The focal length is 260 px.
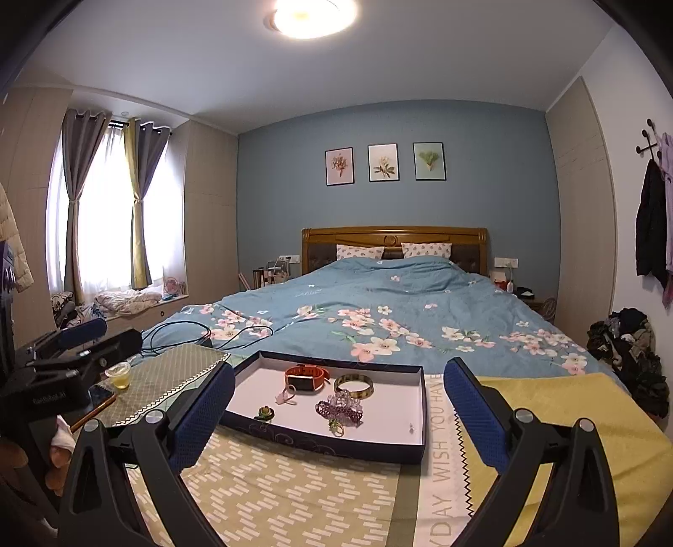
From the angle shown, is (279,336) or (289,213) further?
(289,213)

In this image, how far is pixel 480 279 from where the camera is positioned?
5.861ft

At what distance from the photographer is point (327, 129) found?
240.2 centimetres

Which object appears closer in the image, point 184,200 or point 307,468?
point 307,468

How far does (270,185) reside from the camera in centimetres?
274.0

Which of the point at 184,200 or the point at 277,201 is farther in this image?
the point at 277,201

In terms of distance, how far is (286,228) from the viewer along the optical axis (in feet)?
9.069

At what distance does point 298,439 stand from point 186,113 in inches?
119.89

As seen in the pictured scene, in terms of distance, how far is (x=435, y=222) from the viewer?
224.6cm

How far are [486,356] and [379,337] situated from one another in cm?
32.5

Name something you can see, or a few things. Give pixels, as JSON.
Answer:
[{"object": "cup", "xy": [119, 374]}]

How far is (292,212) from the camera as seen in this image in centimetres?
270.9

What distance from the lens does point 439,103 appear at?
1.962 meters

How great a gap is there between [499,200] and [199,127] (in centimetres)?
321.7

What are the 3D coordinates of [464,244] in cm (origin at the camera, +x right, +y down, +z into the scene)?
(112.7, -42.2, 208.5)

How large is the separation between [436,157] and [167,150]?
2.915 metres

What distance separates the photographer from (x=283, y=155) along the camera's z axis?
2617 millimetres

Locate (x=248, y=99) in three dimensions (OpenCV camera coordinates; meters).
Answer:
(-0.894, -1.909, 1.938)
